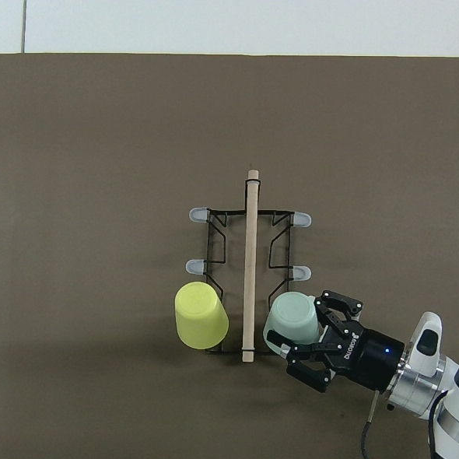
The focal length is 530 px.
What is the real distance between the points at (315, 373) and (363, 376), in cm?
6.2
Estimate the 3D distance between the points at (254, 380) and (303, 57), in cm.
54.4
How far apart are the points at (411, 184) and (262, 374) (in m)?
0.40
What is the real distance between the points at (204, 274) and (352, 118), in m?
0.36
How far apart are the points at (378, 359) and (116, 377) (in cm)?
41.2
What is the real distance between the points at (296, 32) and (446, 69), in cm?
26.1
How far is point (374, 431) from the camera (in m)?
0.83
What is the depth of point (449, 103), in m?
0.89
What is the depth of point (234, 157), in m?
0.88
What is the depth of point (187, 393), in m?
0.84
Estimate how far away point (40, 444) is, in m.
0.83
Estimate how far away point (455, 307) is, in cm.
85.1
